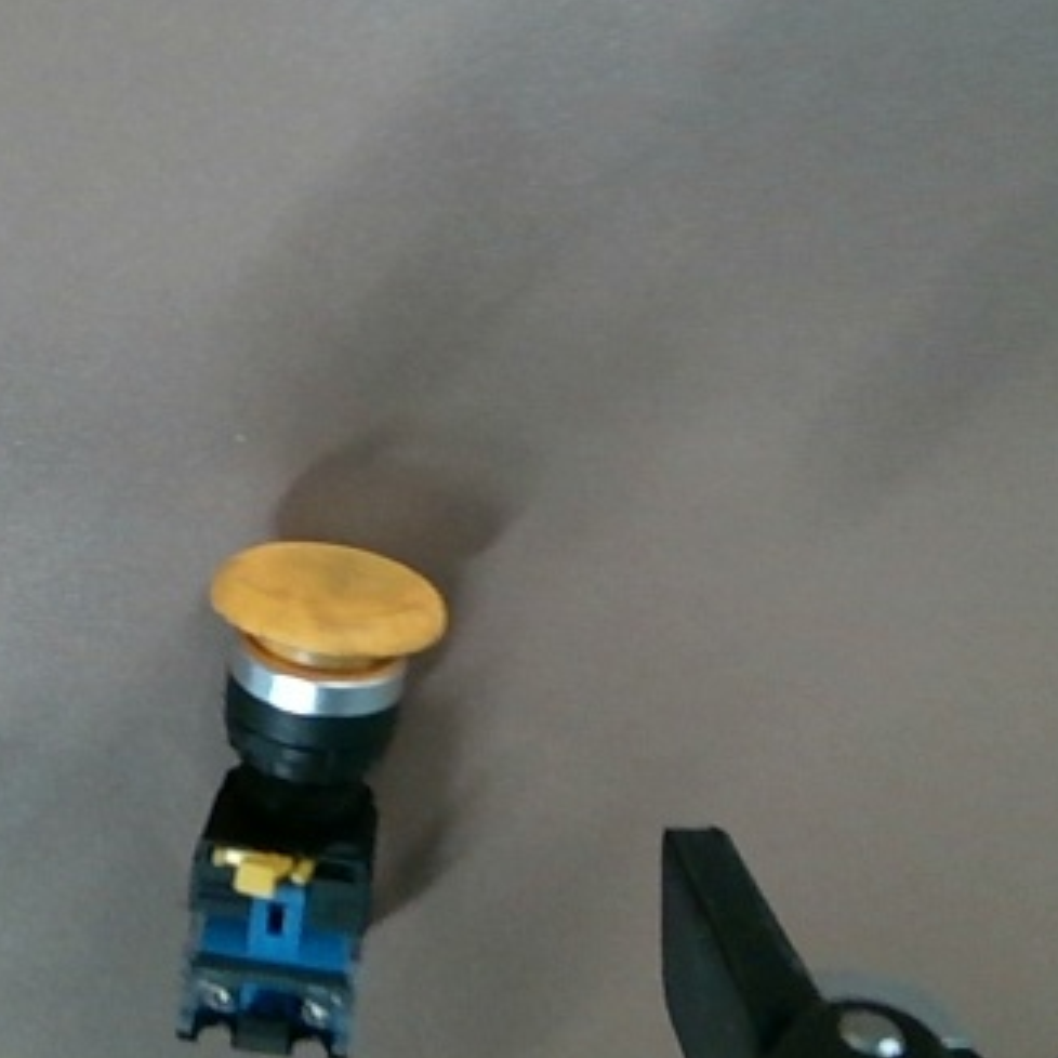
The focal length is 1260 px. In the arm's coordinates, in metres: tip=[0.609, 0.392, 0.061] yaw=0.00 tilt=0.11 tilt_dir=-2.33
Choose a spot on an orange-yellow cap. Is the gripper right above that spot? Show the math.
Orange-yellow cap: pixel (329, 598)
Where the gripper would land: (324, 731)
Error right in the picture: about 0.000 m
Error up in the picture: about 0.021 m
Picture right, in the arm's axes = (cos(yaw), sin(yaw)) = (cos(0.00), sin(0.00)) = (1.000, 0.000)
Picture up, in the arm's axes = (-sin(yaw), cos(yaw)) = (0.000, 1.000)
Move = error right * picture right + error up * picture up = 0.000 * (1.000, 0.000) + 0.021 * (0.000, 1.000) = (0.000, 0.021) m
Target = tip + move = (0.609, 0.392) + (0.000, 0.021) = (0.609, 0.413) m
Distance to move = sqrt(0.000^2 + 0.021^2) = 0.021 m
Lined up (within 0.02 m)? 0.021 >= 0.02, so no
